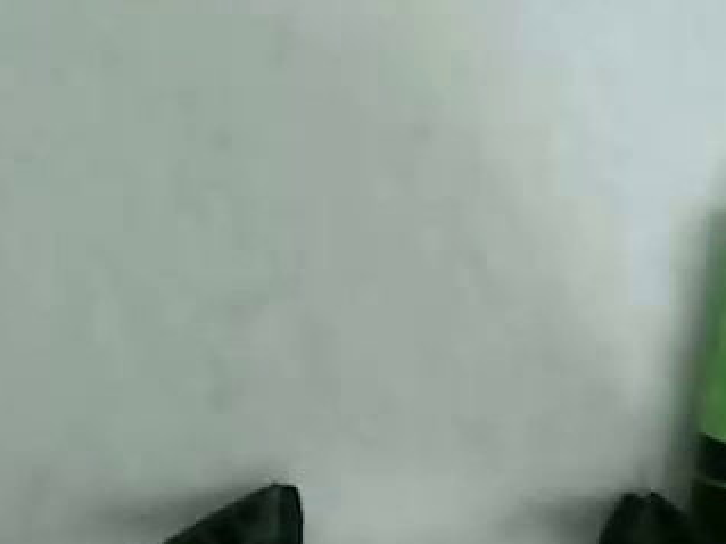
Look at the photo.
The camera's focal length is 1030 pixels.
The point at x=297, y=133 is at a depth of 12.8 cm.
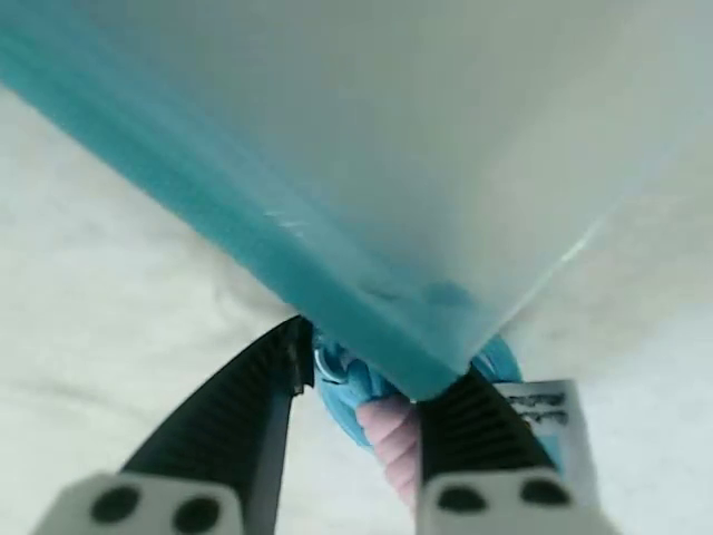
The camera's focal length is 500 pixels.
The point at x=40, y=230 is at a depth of 12.4 cm.
